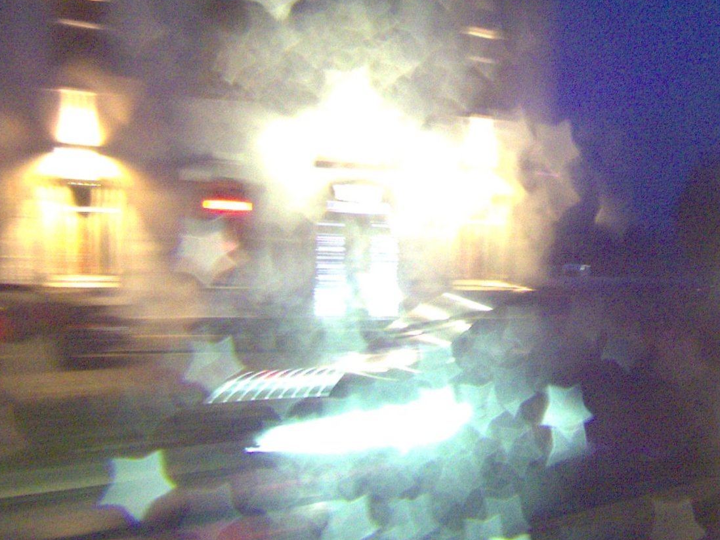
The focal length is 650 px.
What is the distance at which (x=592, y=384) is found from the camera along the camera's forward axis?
143 inches

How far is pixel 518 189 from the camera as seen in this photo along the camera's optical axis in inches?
640

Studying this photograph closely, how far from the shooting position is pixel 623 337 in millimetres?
4089

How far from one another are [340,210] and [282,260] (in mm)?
1792

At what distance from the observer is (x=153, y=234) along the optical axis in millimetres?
15814

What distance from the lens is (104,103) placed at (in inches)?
614

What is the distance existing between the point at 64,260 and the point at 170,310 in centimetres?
254

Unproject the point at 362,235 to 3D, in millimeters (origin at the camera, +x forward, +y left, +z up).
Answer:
(16280, -102, 834)

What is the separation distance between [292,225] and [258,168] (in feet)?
4.85

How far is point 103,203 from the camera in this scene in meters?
15.9

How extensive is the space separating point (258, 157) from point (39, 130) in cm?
465

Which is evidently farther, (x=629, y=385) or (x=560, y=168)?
(x=560, y=168)

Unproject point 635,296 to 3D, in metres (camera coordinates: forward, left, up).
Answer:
(3.98, -1.78, -0.17)

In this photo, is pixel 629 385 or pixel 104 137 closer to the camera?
pixel 629 385

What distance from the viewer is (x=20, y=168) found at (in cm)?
1556

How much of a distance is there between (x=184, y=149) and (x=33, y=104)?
320cm

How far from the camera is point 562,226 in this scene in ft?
53.0

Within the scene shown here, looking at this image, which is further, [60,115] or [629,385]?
[60,115]

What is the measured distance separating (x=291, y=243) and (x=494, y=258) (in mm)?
5095

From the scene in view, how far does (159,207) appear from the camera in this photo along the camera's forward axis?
51.7 ft

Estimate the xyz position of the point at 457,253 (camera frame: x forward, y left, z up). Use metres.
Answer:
(16.44, -2.53, 0.40)
